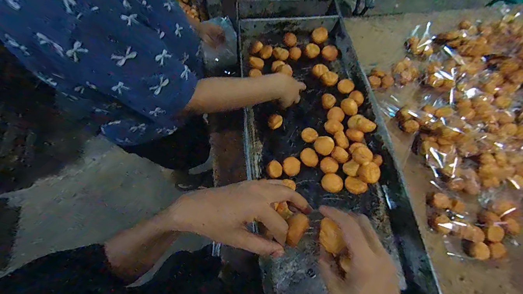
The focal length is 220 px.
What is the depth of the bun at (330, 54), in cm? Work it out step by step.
Opposite edges: (320, 53), (338, 53)
Physical size ~ 5.7 cm
Size in the image = 338 - 320 = 18 px
Distance = focal length * physical size / size in the image = 220 * 5.7 / 18 = 69.7 cm
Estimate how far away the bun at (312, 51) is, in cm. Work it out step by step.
Opposite edges: (304, 51), (320, 51)
Physical size ~ 5.4 cm
Size in the image = 320 - 304 = 16 px
Distance = focal length * physical size / size in the image = 220 * 5.4 / 16 = 74.2 cm
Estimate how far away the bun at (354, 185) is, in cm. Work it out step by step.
Opposite edges: (344, 185), (367, 185)
Physical size ~ 6.0 cm
Size in the image = 367 - 344 = 23 px
Distance = focal length * physical size / size in the image = 220 * 6.0 / 23 = 57.4 cm
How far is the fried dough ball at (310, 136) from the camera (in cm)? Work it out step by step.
Opposite edges: (300, 135), (318, 135)
Physical size ~ 5.0 cm
Size in the image = 318 - 300 = 18 px
Distance = focal length * physical size / size in the image = 220 * 5.0 / 18 = 61.1 cm
